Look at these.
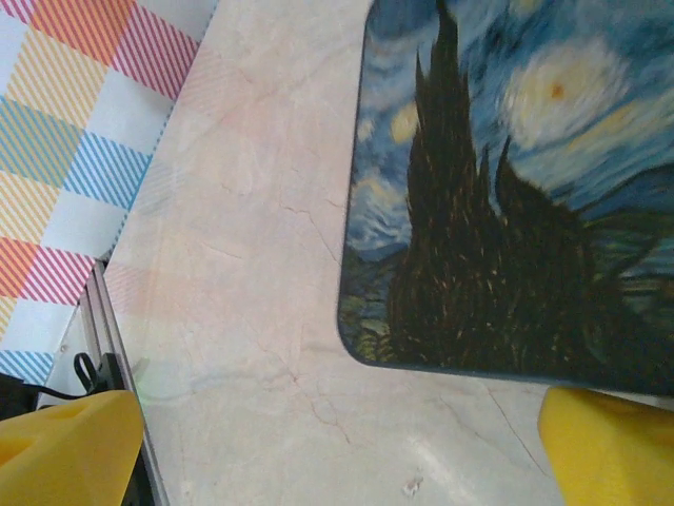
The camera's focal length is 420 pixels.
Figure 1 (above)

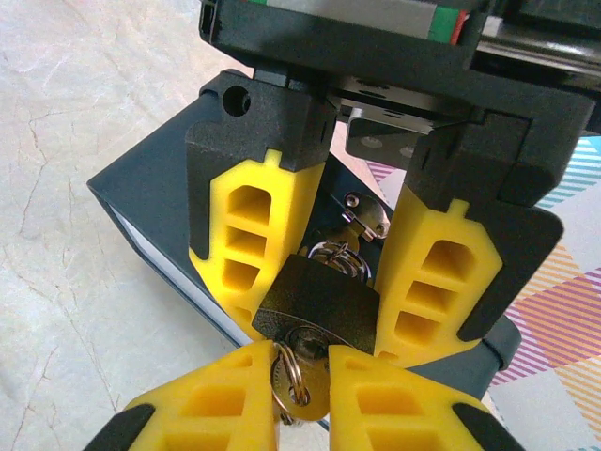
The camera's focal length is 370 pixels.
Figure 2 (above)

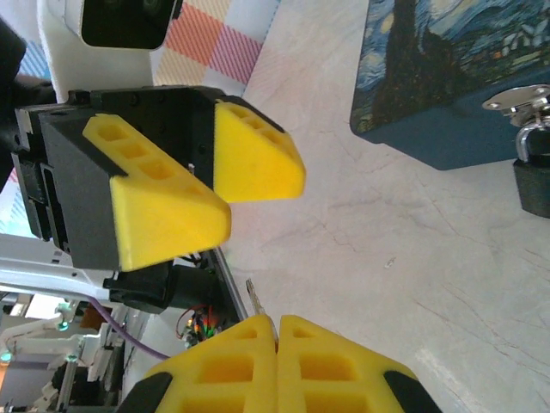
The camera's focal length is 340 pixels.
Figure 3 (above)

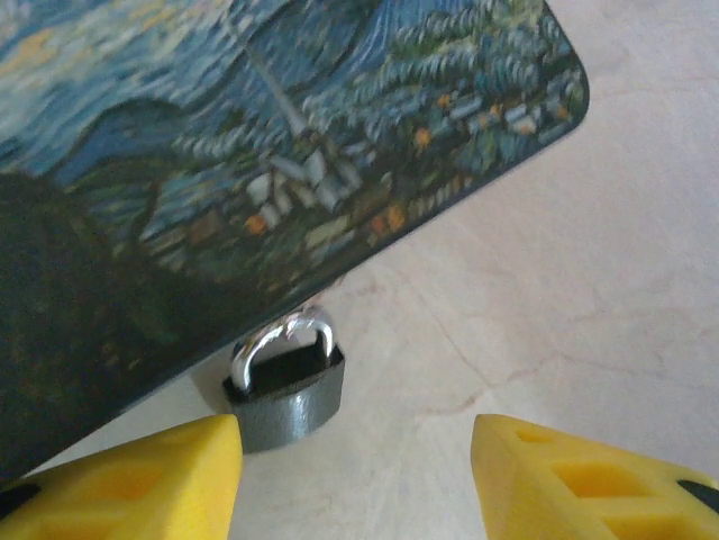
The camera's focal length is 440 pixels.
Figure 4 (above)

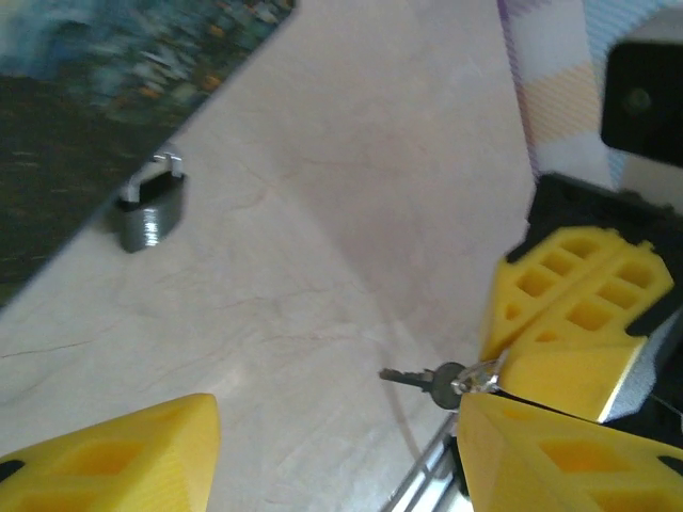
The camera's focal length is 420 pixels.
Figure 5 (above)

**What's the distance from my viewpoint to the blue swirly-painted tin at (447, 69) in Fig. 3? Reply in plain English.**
Its depth is about 147 millimeters.

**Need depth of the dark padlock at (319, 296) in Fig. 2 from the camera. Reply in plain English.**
About 95 millimeters from the camera.

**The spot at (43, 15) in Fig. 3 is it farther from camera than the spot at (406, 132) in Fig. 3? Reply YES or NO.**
NO

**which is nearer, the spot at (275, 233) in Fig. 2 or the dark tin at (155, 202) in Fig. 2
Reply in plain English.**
The spot at (275, 233) in Fig. 2 is nearer.

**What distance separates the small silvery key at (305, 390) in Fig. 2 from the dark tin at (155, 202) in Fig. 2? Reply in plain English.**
Looks like 86 millimeters.

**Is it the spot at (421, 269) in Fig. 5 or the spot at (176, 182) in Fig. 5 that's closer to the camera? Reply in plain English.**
The spot at (176, 182) in Fig. 5 is nearer the lens.

